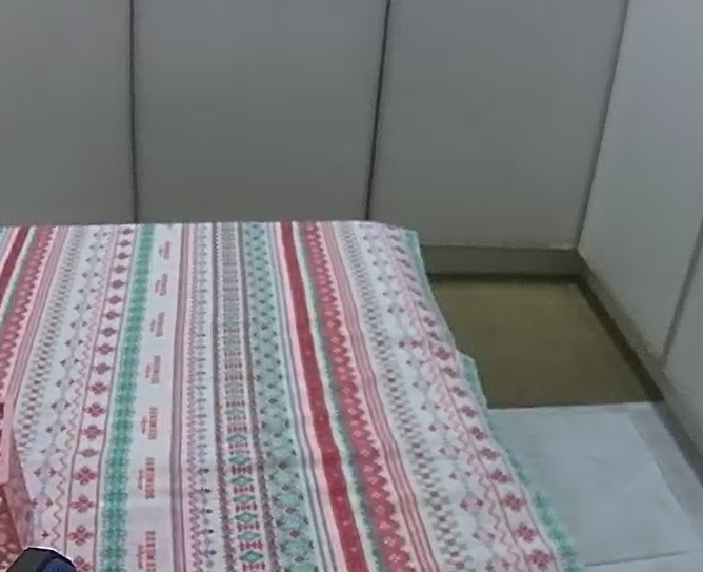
<question>Range to the cloth at (227, 405)? A rough figure will do.</question>
<answer>around 63 cm</answer>
<question>Which is closer to where the photo was taken from, the spot at pixel (357, 248) or the spot at pixel (640, 431)?</question>
<answer>the spot at pixel (357, 248)</answer>
<question>Between the spot at pixel (357, 248) and the cloth at (227, 405), what's the distance? A rough figure will do.</question>
<answer>around 30 cm</answer>
<question>what depth is the spot at pixel (75, 303) at
A rough figure will do.</question>
<answer>around 73 cm</answer>
<question>Say how far the spot at pixel (413, 181) is from the spot at pixel (33, 176). A rough figure will do.</question>
<answer>around 65 cm</answer>
<question>Which of these two is further from the camera: the spot at pixel (31, 7), the spot at pixel (413, 181)?</question>
<answer>the spot at pixel (413, 181)</answer>
